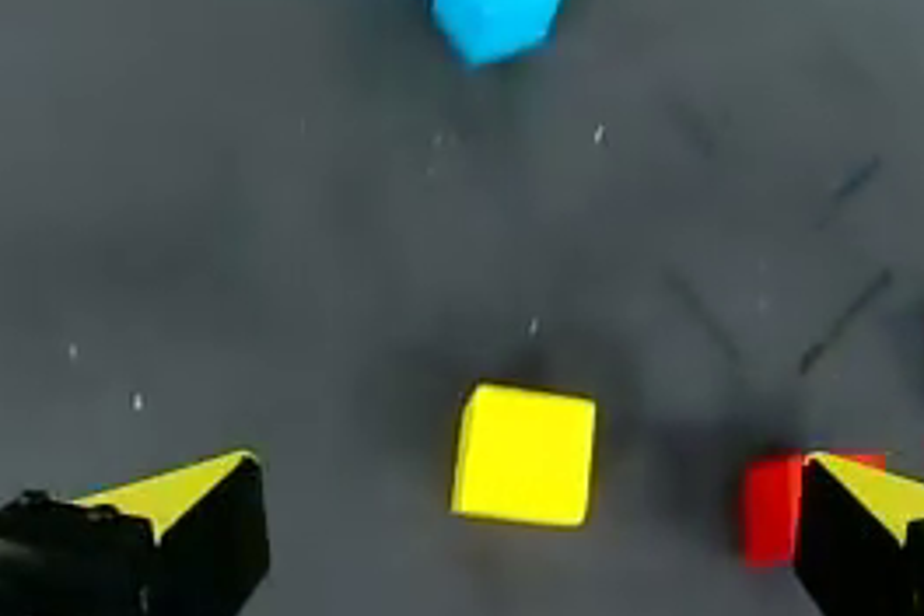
1. depth of the red cube at 778,505
I'd say 7.1 in.
2. open gripper how much for the yellow cube at 526,453?
Around 1.3 in across.
3. I want to know how far the yellow cube at 526,453 is from the camera.
Estimated at 6.6 in.
